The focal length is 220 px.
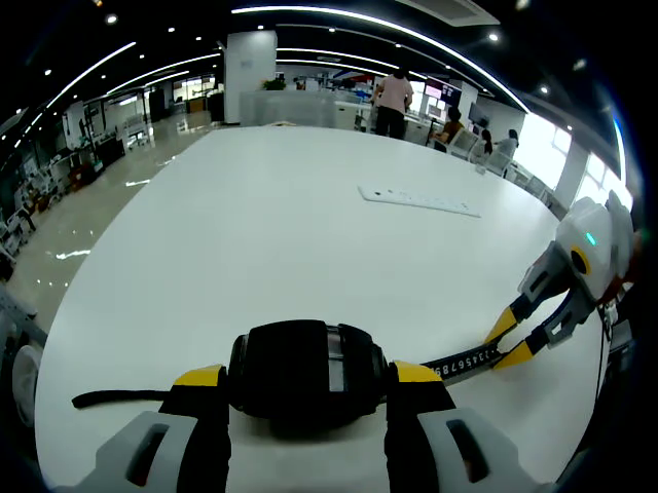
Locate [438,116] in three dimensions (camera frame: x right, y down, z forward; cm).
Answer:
(205.2, -239.9, 263.5)

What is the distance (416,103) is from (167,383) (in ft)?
14.879

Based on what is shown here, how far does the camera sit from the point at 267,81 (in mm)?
2562

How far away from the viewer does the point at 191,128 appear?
3744mm

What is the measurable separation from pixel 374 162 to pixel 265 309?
463mm

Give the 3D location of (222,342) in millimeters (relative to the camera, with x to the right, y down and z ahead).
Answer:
(-76, 68, 159)

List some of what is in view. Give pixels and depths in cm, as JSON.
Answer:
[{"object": "black tape measure", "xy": [306, 354], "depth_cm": 7.8}]

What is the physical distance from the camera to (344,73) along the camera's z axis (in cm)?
430.4

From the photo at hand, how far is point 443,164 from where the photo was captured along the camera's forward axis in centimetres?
63.6

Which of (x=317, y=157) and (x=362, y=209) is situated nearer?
(x=362, y=209)

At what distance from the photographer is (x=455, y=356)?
0.489ft

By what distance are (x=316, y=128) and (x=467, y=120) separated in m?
3.952

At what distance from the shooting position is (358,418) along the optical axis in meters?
0.126

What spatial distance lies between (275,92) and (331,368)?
1025mm

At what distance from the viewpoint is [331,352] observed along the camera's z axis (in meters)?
0.080

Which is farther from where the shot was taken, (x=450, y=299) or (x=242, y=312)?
(x=450, y=299)

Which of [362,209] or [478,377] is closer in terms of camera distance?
[478,377]

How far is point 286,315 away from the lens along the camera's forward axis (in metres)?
0.183
